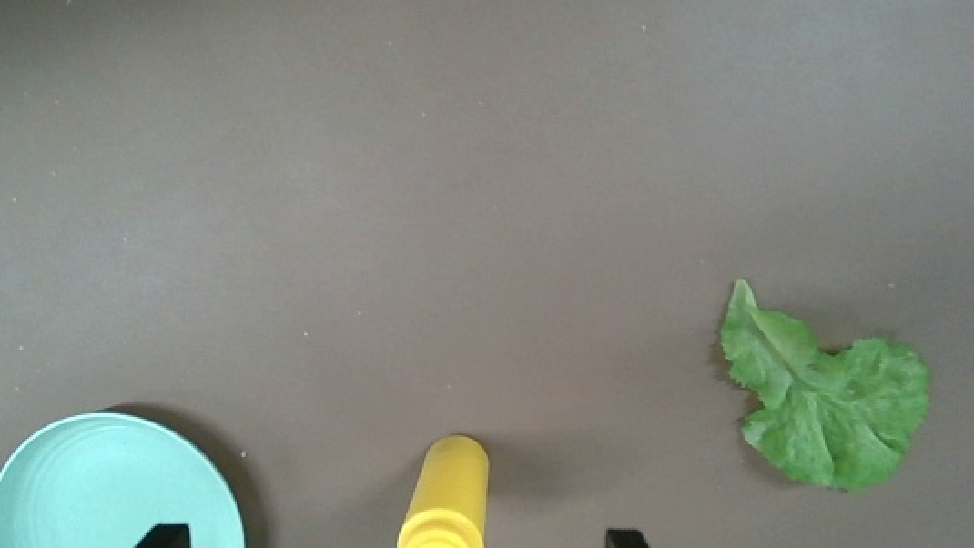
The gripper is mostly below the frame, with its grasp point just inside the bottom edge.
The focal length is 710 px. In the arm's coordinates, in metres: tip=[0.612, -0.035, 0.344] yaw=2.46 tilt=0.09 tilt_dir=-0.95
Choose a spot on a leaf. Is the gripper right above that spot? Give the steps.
Leaf: pixel (840, 414)
Spot straight below the gripper: (474, 327)
Error right in the picture ~ 0.253 m
Error up in the picture ~ -0.060 m
Picture right, in the arm's axes = (cos(yaw), sin(yaw)) = (cos(2.46), sin(2.46)) = (-0.777, 0.630)
Picture up, in the arm's axes = (-sin(yaw), cos(yaw)) = (-0.630, -0.777)
Move = error right * picture right + error up * picture up = 0.253 * (-0.777, 0.630) + (-0.060) * (-0.630, -0.777) = (-0.159, 0.206) m
Goal = tip + move = (0.612, -0.035) + (-0.159, 0.206) = (0.453, 0.171) m
Distance to move = sqrt((-0.159)**2 + 0.206**2) = 0.260 m
Lined up (within 0.02 m)? 0.260 >= 0.02, so no
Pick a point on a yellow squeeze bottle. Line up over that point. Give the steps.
Yellow squeeze bottle: pixel (439, 539)
Spot straight below the gripper: (474, 327)
Error right in the picture ~ -0.012 m
Error up in the picture ~ -0.093 m
Picture right, in the arm's axes = (cos(yaw), sin(yaw)) = (cos(2.46), sin(2.46)) = (-0.777, 0.630)
Picture up, in the arm's axes = (-sin(yaw), cos(yaw)) = (-0.630, -0.777)
Move = error right * picture right + error up * picture up = -0.012 * (-0.777, 0.630) + (-0.093) * (-0.630, -0.777) = (0.068, 0.065) m
Goal = tip + move = (0.612, -0.035) + (0.068, 0.065) = (0.680, 0.030) m
Distance to move = sqrt(0.068**2 + 0.065**2) = 0.094 m
Lined up to begin with (within 0.02 m)? 0.094 >= 0.02, so no
